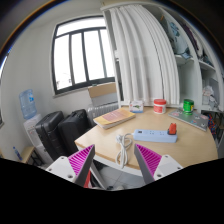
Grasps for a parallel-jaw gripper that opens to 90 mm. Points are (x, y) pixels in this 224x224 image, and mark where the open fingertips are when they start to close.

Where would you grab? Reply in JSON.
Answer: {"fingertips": [[115, 150], [130, 150]]}

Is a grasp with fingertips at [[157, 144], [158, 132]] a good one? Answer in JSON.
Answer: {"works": true}

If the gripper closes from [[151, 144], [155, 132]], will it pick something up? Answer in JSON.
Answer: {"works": true}

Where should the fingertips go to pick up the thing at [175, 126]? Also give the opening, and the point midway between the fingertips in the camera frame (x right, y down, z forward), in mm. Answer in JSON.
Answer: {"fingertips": [[164, 130], [179, 131]], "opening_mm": 66, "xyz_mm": [228, 72, 268]}

